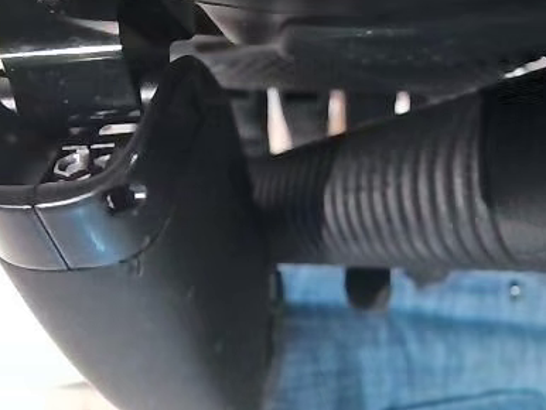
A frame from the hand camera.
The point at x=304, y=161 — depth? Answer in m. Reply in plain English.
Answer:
The point at x=304, y=161 is at a depth of 0.146m.
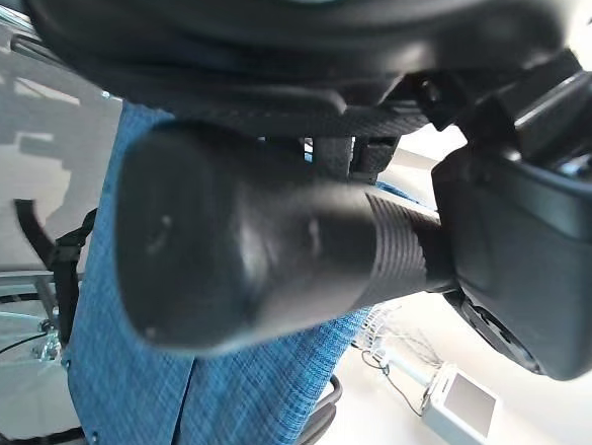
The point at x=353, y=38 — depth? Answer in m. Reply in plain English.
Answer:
The point at x=353, y=38 is at a depth of 0.049m.
